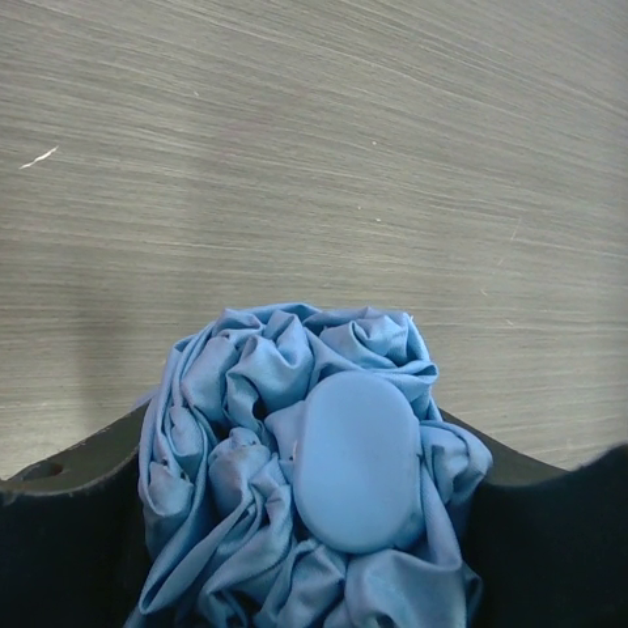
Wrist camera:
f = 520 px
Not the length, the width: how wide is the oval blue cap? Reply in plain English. Somewhere near 20 mm.
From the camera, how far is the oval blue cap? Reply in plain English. Somewhere near 80 mm.
